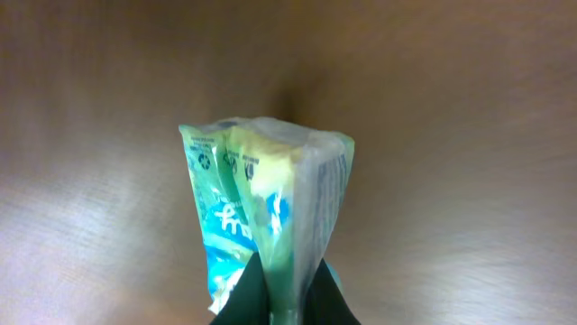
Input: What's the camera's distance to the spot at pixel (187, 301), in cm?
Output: 14.8 centimetres.
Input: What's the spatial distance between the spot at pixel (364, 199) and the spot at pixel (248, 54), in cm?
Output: 6.8 centimetres.
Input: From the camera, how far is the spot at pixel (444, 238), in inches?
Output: 4.2 inches.
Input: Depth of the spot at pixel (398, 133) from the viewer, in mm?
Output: 100 millimetres.
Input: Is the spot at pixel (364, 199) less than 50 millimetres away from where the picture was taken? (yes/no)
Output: No.
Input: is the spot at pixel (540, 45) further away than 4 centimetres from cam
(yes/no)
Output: Yes.
